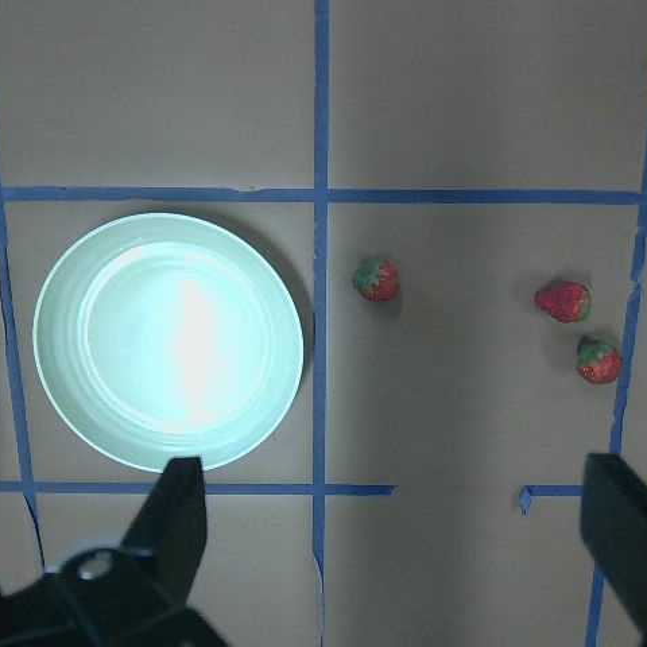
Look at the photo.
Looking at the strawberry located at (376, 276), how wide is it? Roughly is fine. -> roughly 3 cm
